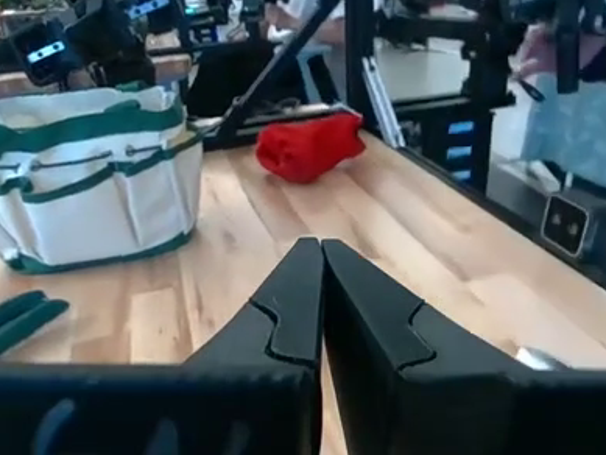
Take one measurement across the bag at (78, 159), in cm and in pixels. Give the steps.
Real size: about 17.1 cm
Endpoints: (67, 92), (95, 262)
Size in the image = sqrt((95 - 67)^2 + (262 - 92)^2) = 172 px
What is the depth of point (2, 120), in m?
0.442
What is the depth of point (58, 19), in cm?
52.7
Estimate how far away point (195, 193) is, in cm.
50.6
